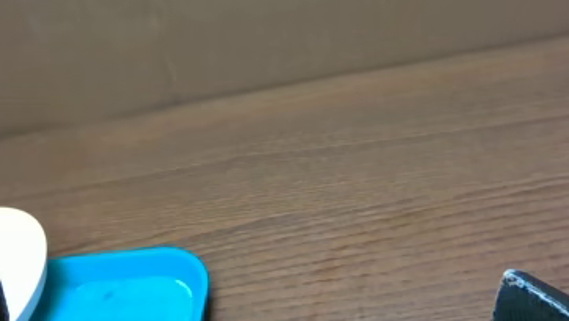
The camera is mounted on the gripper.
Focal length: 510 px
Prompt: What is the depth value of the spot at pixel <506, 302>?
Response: around 97 millimeters

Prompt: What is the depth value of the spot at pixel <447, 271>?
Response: around 336 millimeters

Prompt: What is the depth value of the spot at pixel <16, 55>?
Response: around 607 millimeters

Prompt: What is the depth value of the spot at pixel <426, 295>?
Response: around 324 millimeters

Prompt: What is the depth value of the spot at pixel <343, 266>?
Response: around 355 millimeters

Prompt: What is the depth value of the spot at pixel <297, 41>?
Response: around 594 millimeters

